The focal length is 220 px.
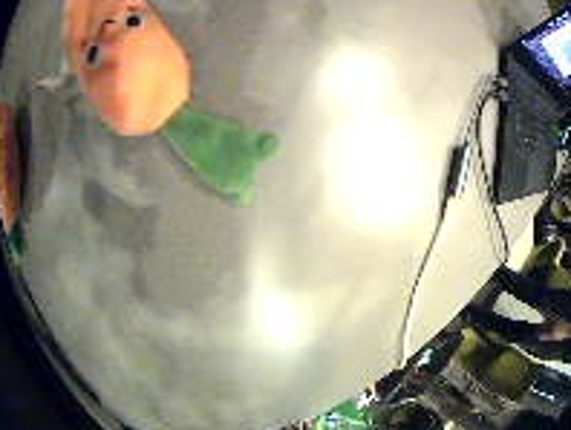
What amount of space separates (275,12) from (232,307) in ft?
0.760

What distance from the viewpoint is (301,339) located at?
8.47 inches

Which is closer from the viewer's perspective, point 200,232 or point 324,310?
point 200,232

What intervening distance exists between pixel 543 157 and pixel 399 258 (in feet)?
1.366

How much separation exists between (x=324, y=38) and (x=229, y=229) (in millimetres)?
161

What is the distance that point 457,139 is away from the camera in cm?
17.9

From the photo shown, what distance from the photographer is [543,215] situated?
1220mm

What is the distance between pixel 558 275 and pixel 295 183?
269.2 centimetres

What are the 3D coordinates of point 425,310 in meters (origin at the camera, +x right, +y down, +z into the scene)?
(0.169, 0.141, 0.248)

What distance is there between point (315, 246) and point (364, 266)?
2.23 inches

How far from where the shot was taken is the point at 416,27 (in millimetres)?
131

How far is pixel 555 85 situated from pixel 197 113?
615 mm

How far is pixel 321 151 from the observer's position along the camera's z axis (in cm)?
16.2

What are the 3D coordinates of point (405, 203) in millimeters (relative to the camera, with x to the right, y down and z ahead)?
(114, -7, 191)

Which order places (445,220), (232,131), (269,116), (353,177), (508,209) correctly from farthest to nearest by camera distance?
(508,209) > (445,220) > (353,177) > (269,116) > (232,131)

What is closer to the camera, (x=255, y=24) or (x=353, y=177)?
(x=255, y=24)

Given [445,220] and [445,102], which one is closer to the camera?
[445,102]

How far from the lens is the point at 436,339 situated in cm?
92.3

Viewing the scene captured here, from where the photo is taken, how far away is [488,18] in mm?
124

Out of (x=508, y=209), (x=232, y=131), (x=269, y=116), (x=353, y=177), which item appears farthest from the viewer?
(x=508, y=209)

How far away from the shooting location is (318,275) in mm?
195

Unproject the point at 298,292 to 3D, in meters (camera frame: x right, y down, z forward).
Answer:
(0.008, 0.068, 0.197)

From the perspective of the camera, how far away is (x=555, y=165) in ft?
0.782
